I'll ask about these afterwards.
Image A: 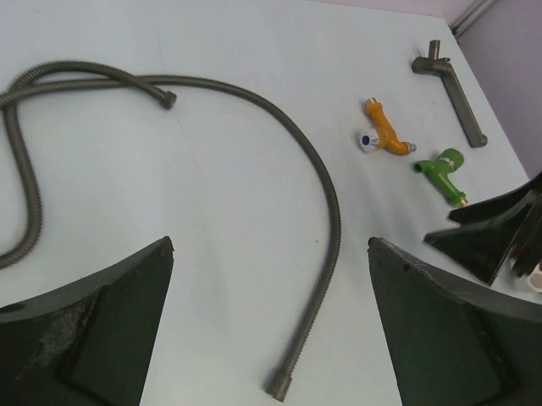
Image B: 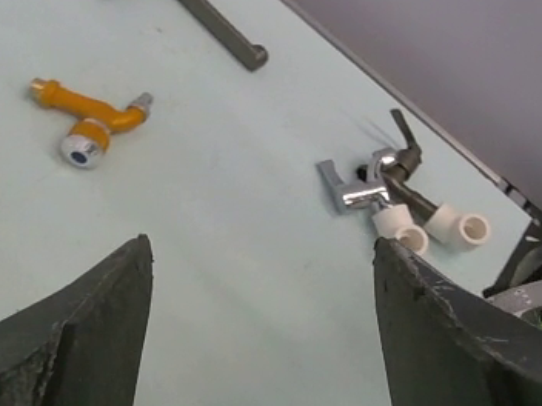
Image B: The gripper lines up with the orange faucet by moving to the left.
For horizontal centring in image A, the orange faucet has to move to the left.
